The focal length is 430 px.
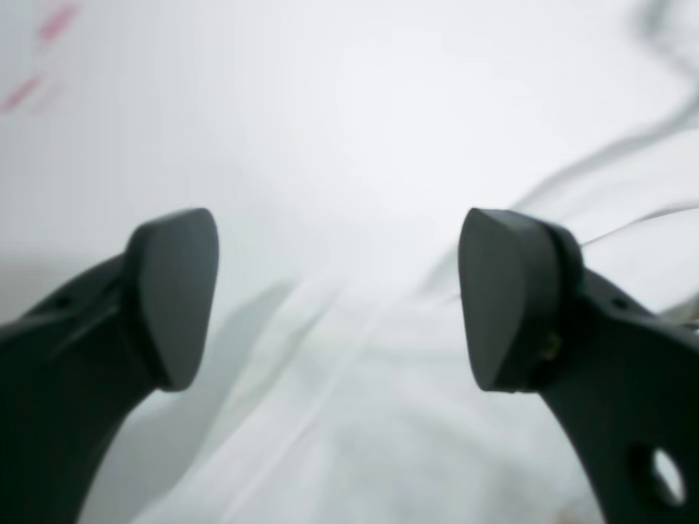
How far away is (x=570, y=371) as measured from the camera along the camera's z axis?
0.258 ft

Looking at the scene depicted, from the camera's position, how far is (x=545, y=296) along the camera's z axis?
0.248ft

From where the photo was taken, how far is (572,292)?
7.6 centimetres

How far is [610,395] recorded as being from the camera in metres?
0.070
